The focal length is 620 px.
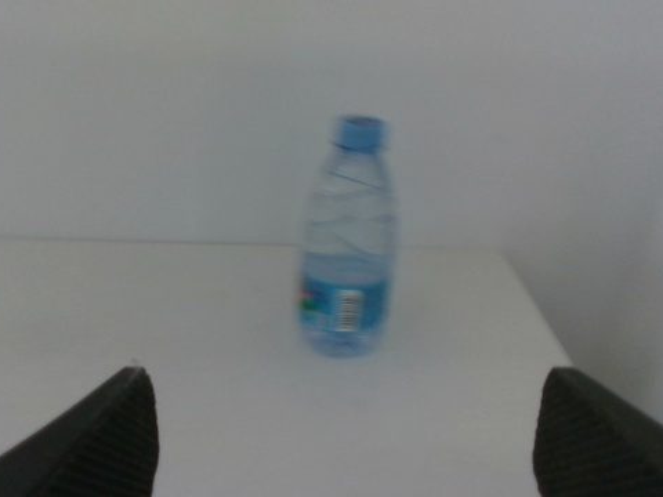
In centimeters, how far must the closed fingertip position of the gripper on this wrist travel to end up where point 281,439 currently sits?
26.0

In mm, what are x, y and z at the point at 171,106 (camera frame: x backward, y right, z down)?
(-530, -136, -121)

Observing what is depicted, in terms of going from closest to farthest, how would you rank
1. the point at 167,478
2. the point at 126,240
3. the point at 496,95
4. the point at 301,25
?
the point at 167,478
the point at 301,25
the point at 496,95
the point at 126,240

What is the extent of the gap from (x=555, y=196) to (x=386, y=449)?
0.335 meters

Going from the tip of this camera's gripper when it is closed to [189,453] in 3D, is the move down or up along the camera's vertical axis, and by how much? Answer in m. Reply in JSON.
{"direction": "down", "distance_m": 0.083}

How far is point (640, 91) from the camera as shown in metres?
0.553

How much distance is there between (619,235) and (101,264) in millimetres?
487

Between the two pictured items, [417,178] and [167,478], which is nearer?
[167,478]

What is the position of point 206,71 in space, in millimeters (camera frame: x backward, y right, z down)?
(-518, -104, -148)

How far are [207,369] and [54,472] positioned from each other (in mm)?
347

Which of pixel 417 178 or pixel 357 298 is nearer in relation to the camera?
pixel 357 298

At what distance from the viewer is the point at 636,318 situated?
0.633m

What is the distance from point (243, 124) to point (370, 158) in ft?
0.617

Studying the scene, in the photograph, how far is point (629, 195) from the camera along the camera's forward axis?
60.0cm

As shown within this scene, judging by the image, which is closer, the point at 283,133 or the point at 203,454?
the point at 203,454

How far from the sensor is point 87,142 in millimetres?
541

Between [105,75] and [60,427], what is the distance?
1.574 feet

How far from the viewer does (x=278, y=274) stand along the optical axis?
54.7cm

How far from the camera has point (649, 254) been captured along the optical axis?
2.025ft

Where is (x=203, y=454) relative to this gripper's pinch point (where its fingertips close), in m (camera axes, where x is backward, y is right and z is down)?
(-0.229, -0.074, 0.083)

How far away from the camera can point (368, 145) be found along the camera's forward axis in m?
0.384

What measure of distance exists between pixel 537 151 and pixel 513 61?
0.087 metres

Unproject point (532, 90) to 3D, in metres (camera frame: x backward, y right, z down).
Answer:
(-0.546, 0.172, -0.136)

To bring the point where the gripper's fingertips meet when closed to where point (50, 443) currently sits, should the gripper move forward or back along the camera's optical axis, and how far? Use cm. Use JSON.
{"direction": "back", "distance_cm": 3.3}

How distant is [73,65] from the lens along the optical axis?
50.9 cm

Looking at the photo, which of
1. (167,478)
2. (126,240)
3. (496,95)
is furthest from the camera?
(126,240)

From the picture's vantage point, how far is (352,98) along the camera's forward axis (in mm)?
537
